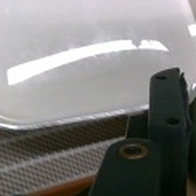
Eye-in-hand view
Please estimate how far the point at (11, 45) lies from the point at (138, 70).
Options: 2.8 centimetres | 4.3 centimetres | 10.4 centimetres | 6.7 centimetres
6.7 centimetres
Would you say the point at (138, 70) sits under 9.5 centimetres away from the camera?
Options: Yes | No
No
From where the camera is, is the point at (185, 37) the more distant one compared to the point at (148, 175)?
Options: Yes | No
Yes
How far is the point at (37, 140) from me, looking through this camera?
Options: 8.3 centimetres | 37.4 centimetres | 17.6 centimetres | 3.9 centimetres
17.6 centimetres
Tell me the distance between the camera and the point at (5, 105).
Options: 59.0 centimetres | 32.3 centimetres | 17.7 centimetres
17.7 centimetres
